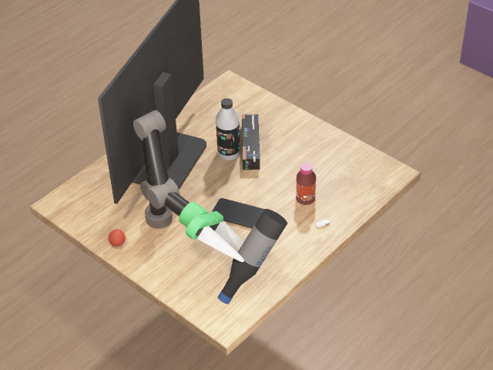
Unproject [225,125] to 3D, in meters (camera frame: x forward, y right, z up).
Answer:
(2.598, -0.055, 0.156)

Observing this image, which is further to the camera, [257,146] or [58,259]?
[58,259]

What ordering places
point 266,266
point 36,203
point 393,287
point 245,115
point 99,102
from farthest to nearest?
point 393,287 → point 245,115 → point 36,203 → point 266,266 → point 99,102

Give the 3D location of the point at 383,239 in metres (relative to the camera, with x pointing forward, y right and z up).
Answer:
(3.365, 0.463, -0.184)

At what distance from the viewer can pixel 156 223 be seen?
2485 mm

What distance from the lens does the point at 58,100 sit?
12.931ft

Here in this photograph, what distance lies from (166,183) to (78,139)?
1.586m

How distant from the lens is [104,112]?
2252 millimetres

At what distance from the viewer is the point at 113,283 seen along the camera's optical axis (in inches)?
127.83

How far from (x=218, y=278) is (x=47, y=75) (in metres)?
1.963

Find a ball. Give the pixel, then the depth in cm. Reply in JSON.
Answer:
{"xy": [116, 237], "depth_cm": 242.9}

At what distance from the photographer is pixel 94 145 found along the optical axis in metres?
3.743

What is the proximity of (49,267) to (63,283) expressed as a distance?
3.45 inches

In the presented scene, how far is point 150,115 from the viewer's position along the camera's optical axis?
7.510 feet

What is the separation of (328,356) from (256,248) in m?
0.964

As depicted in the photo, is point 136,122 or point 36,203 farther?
point 36,203

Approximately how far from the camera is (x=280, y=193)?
2582mm

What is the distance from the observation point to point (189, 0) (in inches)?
100.96
